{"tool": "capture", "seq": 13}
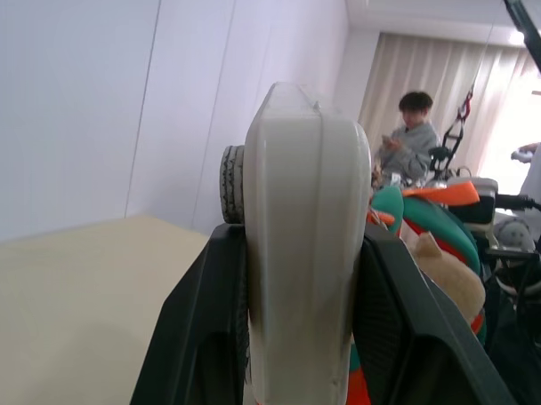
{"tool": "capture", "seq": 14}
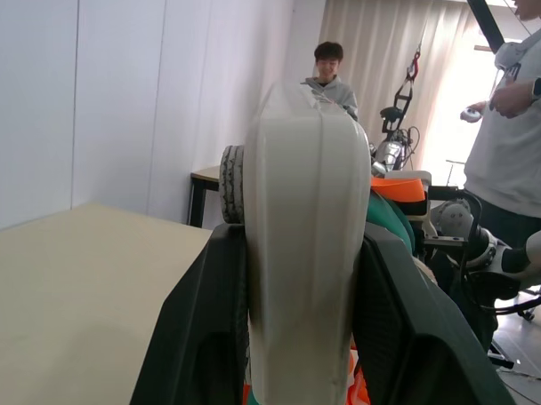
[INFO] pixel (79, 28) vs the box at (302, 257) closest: The box at (302, 257).
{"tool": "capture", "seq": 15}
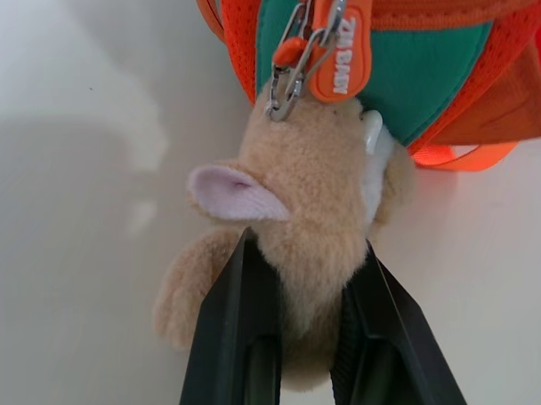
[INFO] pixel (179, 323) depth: 8 centimeters.
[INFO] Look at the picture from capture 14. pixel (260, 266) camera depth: 8 centimeters.
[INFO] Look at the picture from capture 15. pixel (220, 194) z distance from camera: 7 centimeters.
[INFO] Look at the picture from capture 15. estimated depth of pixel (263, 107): 8 centimeters.
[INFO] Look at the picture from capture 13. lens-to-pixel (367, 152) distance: 7 centimeters.
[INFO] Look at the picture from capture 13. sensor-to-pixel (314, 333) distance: 8 centimeters.
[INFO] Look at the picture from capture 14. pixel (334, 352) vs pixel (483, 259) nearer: Pixel (334, 352).
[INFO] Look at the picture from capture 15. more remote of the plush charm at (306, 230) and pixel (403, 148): Pixel (403, 148).
